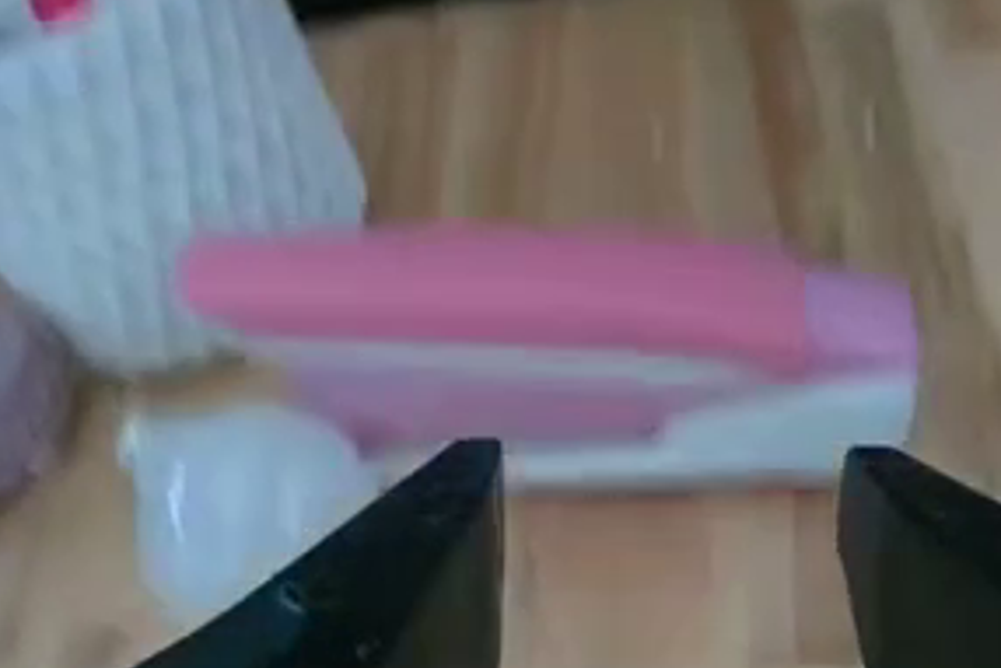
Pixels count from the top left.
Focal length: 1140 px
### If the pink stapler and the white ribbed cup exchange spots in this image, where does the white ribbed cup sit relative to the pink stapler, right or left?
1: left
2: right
2: right

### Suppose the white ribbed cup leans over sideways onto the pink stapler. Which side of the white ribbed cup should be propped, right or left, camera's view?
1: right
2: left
1: right

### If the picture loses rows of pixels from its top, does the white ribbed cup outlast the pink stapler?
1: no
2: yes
1: no

